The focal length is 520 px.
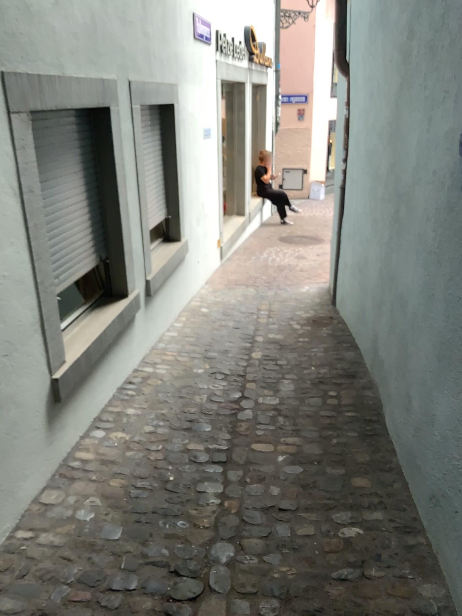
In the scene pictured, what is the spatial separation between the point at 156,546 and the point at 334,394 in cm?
157

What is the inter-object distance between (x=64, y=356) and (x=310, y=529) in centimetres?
138

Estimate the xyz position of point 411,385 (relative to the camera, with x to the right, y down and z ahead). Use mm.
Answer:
(838, 387, 2385)

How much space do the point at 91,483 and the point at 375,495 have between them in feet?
4.27

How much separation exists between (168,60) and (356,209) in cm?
190

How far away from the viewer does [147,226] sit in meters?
3.75

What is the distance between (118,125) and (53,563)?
2.40 metres

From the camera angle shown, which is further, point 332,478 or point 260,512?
point 332,478

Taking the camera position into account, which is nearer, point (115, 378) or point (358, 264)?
point (115, 378)

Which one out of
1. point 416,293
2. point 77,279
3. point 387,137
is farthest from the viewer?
point 77,279

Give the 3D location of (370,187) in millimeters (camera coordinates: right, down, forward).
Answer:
(947, -765, 3477)

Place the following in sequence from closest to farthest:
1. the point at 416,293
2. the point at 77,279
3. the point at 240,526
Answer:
the point at 240,526 → the point at 416,293 → the point at 77,279

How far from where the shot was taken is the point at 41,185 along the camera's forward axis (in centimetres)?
242

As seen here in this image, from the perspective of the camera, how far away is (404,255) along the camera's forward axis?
2.66m

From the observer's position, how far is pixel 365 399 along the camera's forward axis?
10.4 ft

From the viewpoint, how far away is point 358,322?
3.96 m

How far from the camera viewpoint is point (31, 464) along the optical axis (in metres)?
2.26

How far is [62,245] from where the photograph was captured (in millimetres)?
2654

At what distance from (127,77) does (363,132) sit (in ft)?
5.49

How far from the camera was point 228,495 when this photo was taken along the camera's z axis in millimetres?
2348

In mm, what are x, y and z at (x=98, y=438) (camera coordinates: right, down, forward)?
(-704, 732, 2766)

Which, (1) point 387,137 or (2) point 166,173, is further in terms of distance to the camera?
(2) point 166,173

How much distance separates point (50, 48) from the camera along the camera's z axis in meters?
2.28
